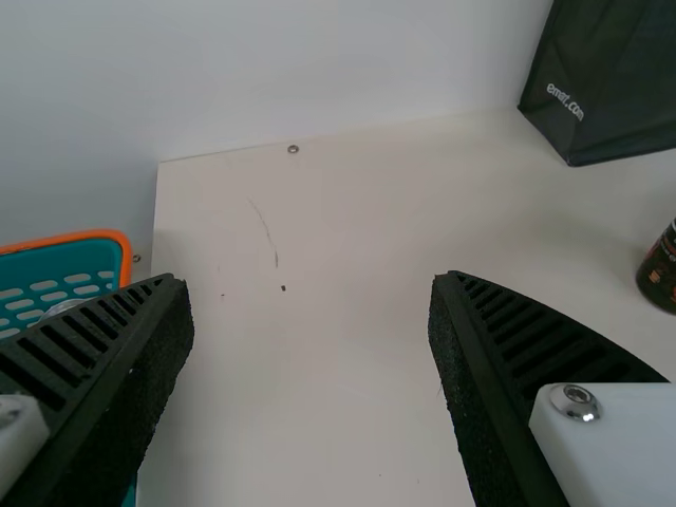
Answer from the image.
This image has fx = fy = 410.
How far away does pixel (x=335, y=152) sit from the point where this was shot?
approx. 51.7 cm

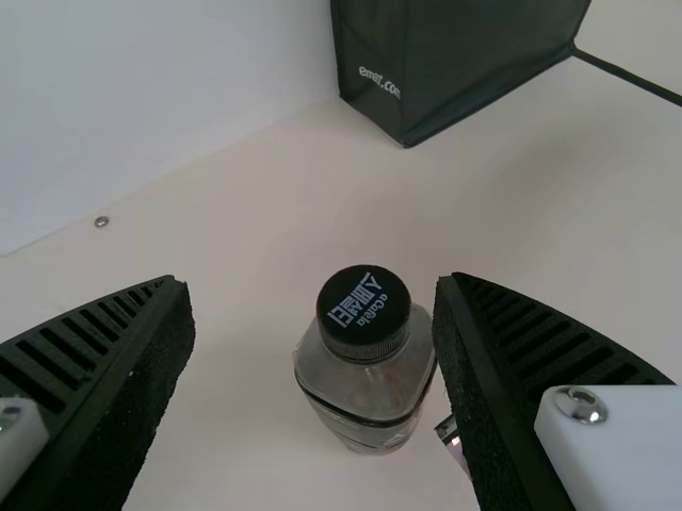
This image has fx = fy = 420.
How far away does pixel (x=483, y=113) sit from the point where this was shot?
approx. 48.3 cm

